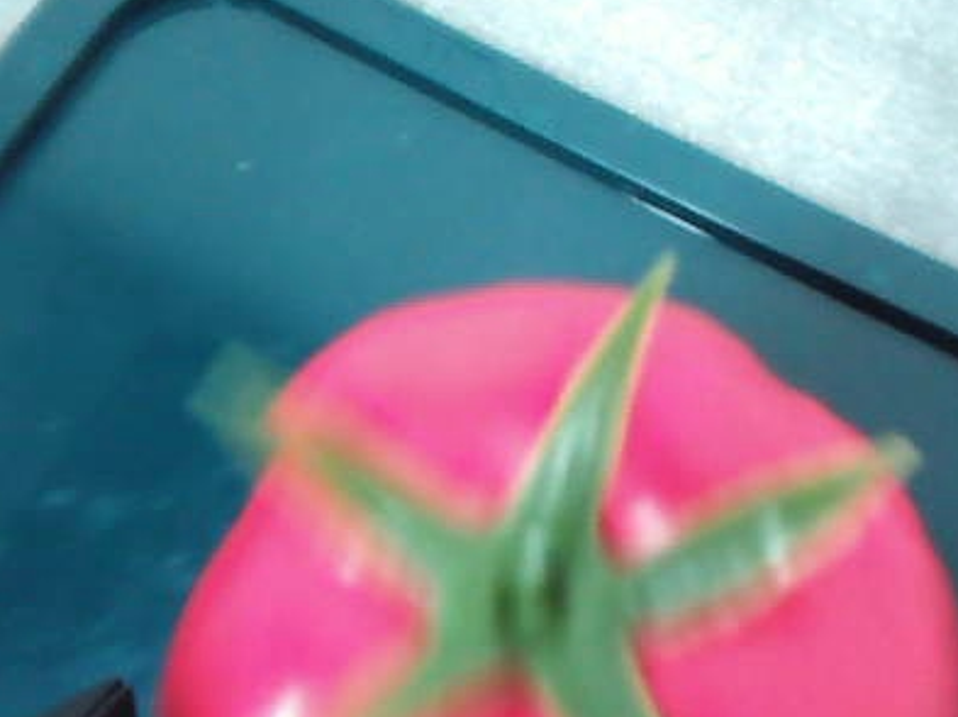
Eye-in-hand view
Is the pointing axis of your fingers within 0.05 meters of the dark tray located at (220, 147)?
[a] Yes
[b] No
[b]
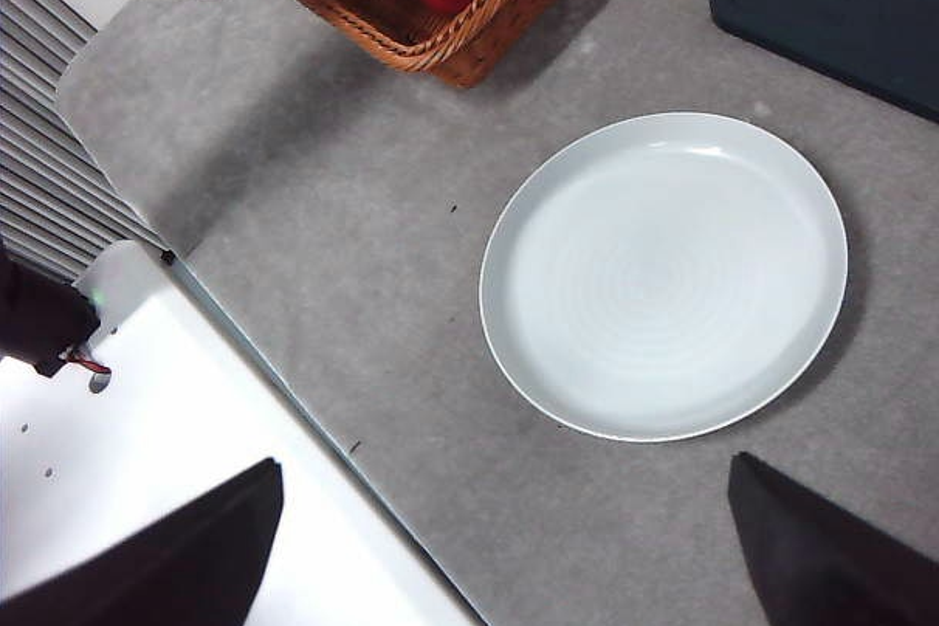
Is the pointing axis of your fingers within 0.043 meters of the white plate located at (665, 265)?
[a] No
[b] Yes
[a]
